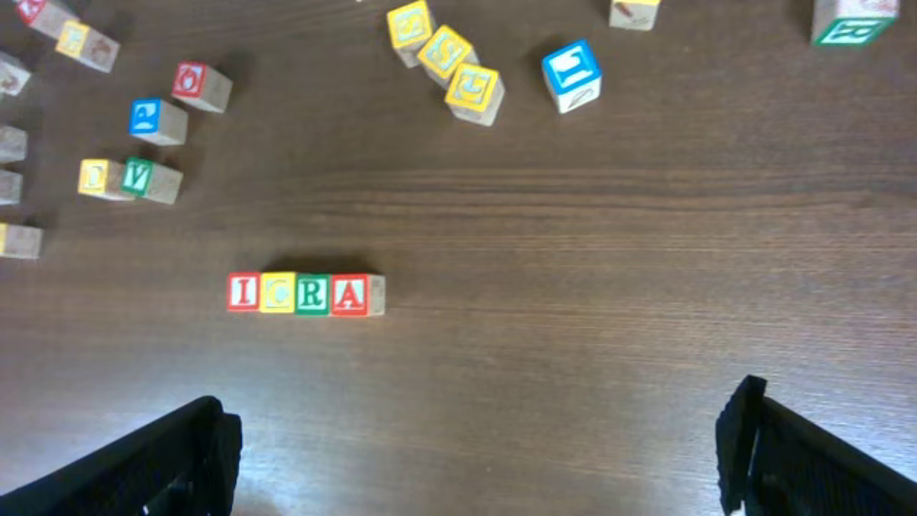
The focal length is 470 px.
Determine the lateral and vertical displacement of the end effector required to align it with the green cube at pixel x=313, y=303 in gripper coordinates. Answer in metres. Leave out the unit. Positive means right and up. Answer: (-0.106, -0.103)
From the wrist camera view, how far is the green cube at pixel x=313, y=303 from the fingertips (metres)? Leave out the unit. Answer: 0.270
